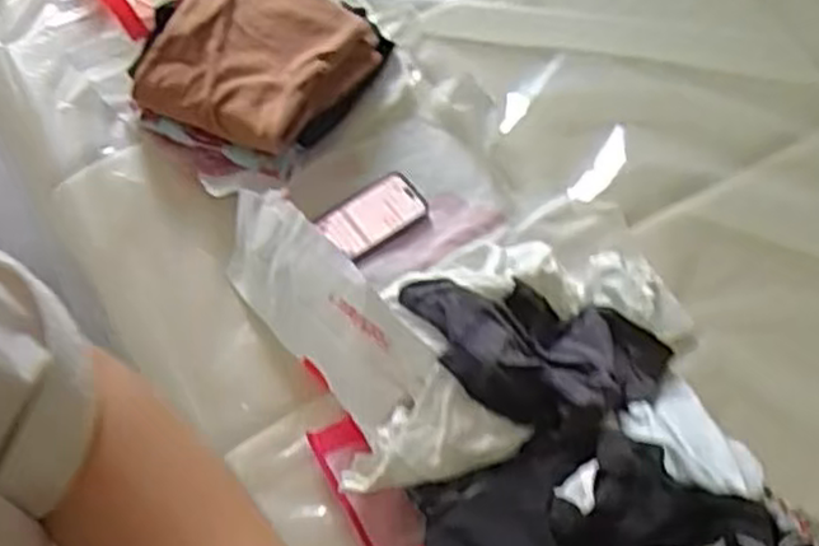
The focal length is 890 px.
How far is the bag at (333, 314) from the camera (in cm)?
100.9
